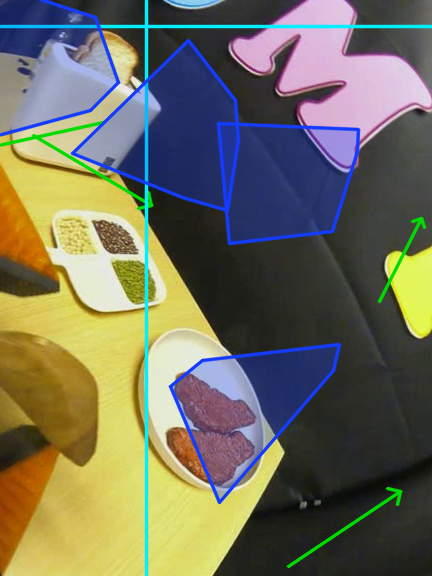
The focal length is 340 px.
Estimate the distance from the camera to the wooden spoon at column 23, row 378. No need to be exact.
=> Maybe 9 centimetres.
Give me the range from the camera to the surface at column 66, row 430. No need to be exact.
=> I'd estimate 9 centimetres.
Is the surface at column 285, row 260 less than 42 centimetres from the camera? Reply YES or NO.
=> NO
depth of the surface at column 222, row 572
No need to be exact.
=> Roughly 58 centimetres.
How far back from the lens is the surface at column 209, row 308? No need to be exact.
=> It's roughly 66 centimetres from the lens.
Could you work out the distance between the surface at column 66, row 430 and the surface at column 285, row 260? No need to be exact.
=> Just about 54 centimetres.
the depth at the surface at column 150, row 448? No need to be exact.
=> 28 centimetres or so.
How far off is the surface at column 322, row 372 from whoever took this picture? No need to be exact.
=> Its depth is about 59 centimetres.
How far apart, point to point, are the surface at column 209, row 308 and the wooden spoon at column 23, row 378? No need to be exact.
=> Somewhere around 58 centimetres.
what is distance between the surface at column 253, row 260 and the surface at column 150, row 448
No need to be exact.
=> I'd say 41 centimetres.
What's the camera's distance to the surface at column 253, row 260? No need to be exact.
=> That's 61 centimetres.
